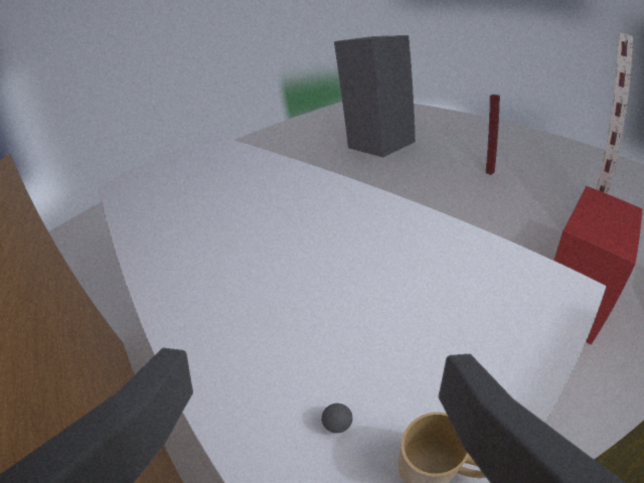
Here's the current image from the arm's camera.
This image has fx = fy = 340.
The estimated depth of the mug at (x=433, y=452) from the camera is 33.4 cm.
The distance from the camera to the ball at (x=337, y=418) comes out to 36.4 cm.
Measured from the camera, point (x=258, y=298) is 61.1 cm away.
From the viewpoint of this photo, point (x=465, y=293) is 54.1 cm away.
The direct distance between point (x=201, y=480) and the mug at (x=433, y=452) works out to 122.1 cm.
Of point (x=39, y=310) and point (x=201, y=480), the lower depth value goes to point (x=39, y=310).
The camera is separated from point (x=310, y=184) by 96.6 cm.
